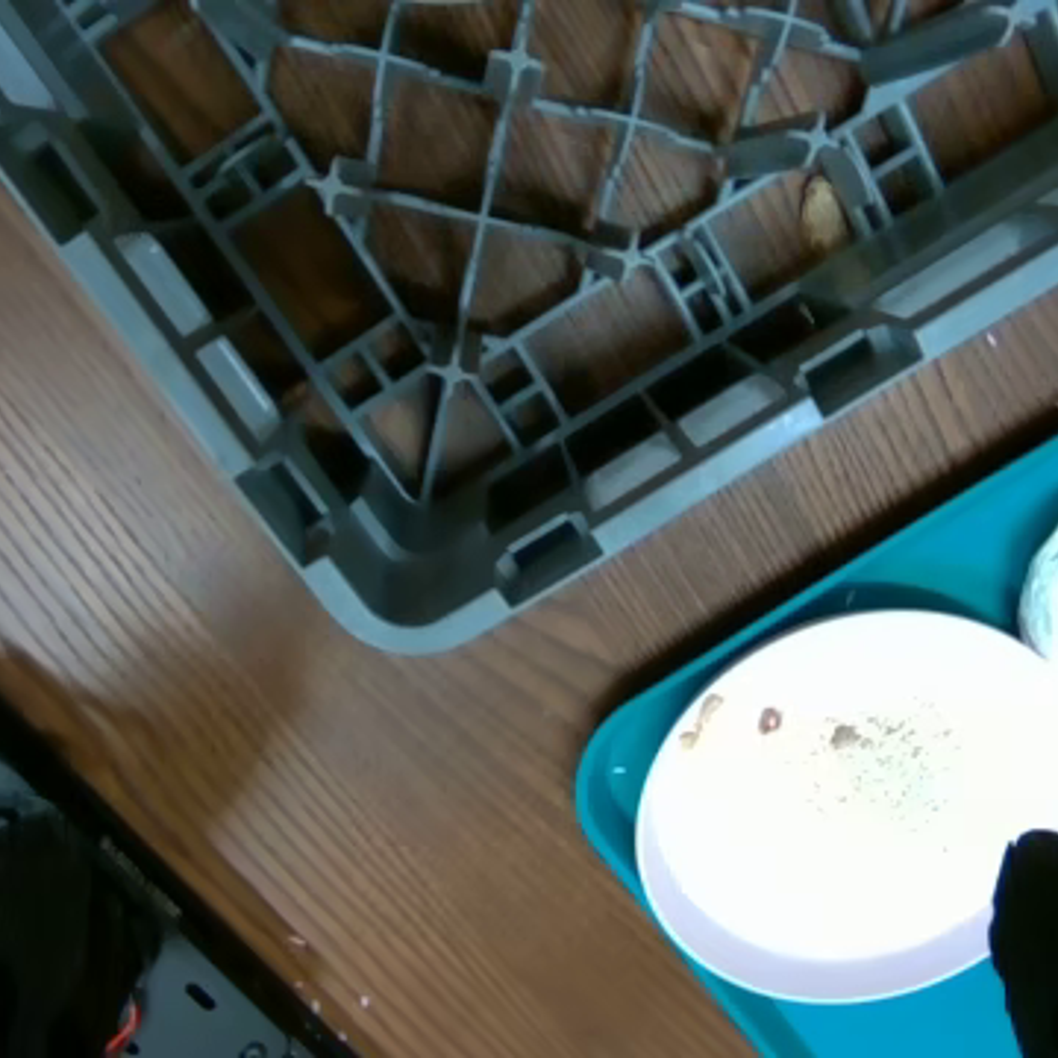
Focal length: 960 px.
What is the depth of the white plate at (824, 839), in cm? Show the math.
Real size ≈ 18.5 cm
Edge pixels: (718, 975), (1001, 633)
Apparent size = √((1001 - 718)² + (975 - 633)²) = 444 px
Depth = focal length × real size / apparent size = 960 × 18.5 / 444 = 40.0 cm
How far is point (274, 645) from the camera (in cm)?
36.7
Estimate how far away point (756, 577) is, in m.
0.370
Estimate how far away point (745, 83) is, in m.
0.305
